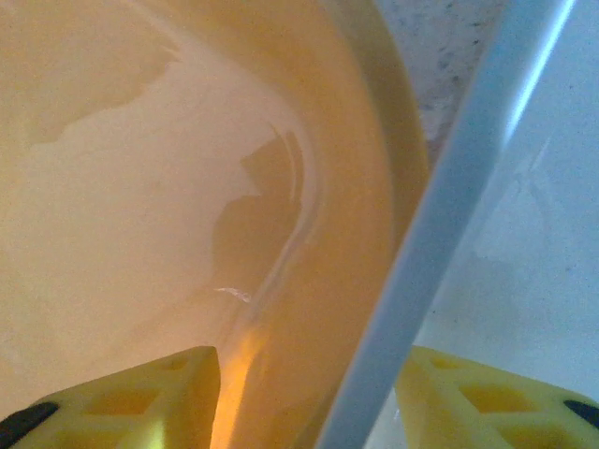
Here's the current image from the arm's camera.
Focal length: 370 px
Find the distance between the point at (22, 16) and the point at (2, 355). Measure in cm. 12.3 centimeters
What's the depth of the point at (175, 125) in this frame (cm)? 11.6 centimeters
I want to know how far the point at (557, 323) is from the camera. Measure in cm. 9.7 centimeters
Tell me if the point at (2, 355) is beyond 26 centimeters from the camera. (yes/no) no
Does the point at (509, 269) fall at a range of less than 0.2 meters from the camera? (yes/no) yes
